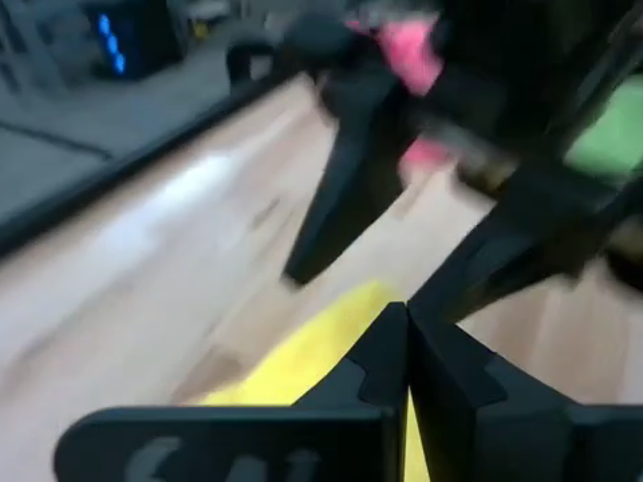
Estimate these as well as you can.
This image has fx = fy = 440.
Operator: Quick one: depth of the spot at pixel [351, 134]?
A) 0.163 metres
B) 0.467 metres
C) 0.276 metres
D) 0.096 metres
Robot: A
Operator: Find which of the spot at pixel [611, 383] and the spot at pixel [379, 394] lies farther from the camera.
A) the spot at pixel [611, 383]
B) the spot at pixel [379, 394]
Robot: A
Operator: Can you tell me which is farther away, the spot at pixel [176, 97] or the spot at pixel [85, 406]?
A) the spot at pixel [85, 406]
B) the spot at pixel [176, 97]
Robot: B
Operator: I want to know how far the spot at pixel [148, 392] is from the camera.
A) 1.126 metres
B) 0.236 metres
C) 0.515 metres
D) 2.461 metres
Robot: B
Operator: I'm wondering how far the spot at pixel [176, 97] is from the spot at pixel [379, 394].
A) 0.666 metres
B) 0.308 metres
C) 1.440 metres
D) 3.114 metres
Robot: D
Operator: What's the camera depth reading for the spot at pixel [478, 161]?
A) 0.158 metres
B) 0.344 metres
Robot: A
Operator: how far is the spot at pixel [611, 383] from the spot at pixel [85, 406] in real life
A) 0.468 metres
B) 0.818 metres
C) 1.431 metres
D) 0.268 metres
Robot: D
